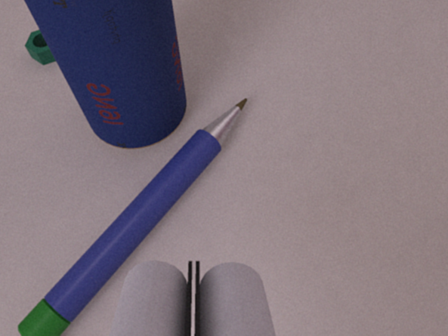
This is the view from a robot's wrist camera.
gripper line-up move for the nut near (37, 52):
Left 9.2 cm, then up 4.1 cm.
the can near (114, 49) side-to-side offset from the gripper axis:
Left 2.9 cm.
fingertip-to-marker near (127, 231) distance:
8.6 cm.
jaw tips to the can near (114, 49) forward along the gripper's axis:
7.6 cm.
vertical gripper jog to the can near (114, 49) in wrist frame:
Up 4.9 cm.
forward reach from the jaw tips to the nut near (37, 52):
16.6 cm.
